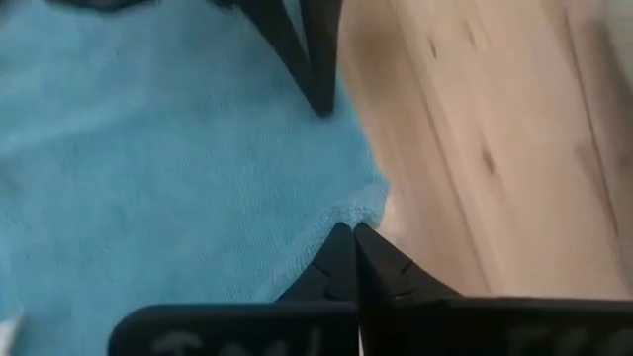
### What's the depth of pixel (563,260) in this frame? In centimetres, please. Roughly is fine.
~16 centimetres

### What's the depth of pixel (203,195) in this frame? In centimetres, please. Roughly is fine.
~17 centimetres

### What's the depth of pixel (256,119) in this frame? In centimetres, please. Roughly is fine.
~18 centimetres

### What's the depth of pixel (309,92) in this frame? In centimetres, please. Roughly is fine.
~16 centimetres

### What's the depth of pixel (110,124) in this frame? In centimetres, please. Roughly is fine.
~18 centimetres

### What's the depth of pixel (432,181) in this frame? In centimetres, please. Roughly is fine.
~17 centimetres

